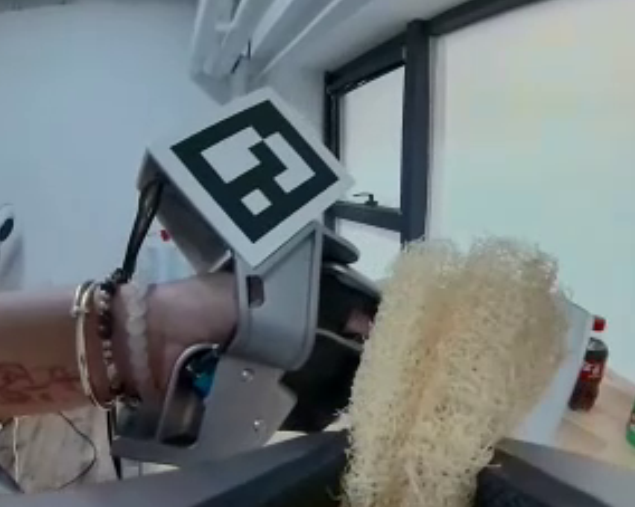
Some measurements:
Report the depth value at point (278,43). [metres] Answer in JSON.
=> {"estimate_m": 2.02}
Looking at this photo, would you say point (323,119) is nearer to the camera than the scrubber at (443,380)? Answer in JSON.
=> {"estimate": false}
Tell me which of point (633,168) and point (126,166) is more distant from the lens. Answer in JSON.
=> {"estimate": "point (126,166)"}
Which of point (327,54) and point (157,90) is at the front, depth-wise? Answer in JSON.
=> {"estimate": "point (327,54)"}
